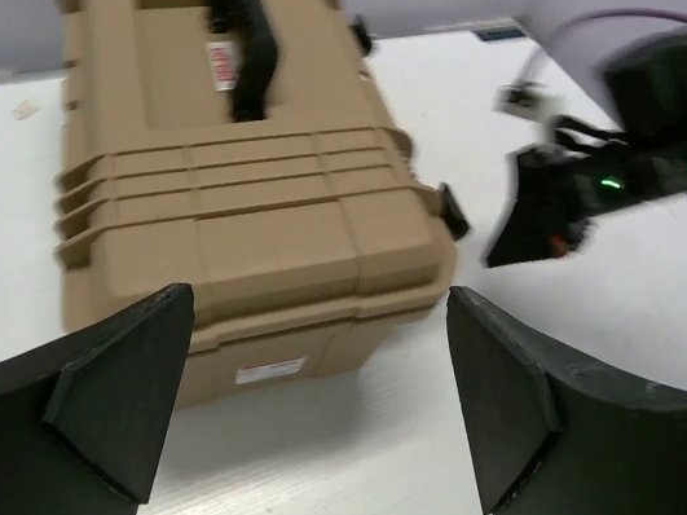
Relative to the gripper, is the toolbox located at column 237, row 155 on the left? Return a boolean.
true
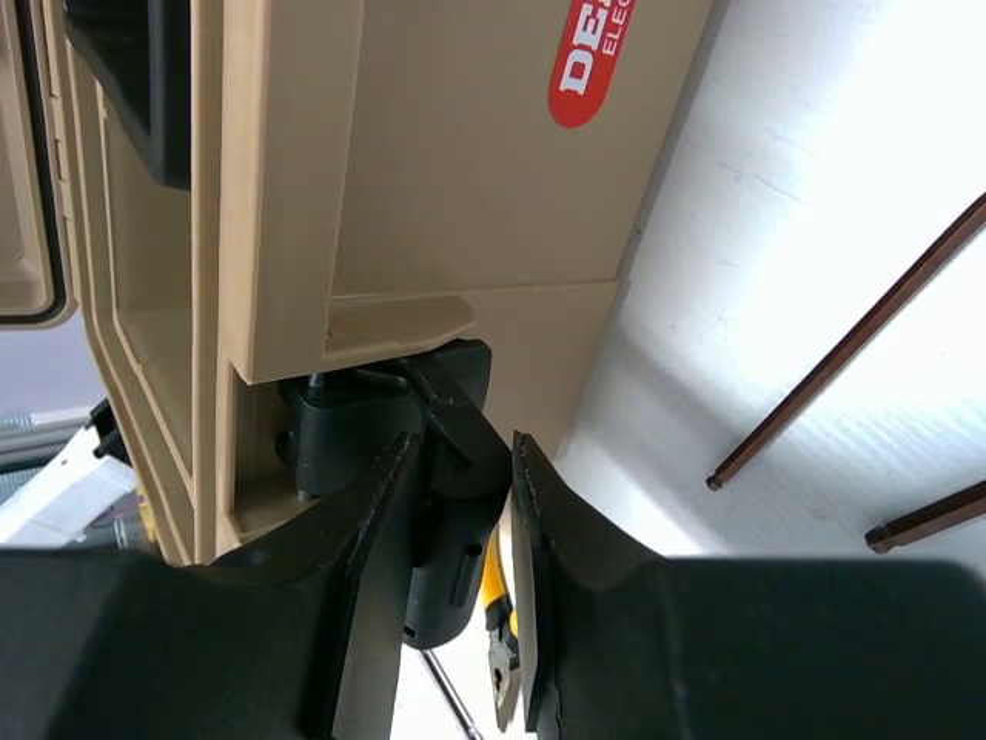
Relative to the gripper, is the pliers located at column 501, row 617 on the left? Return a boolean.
false
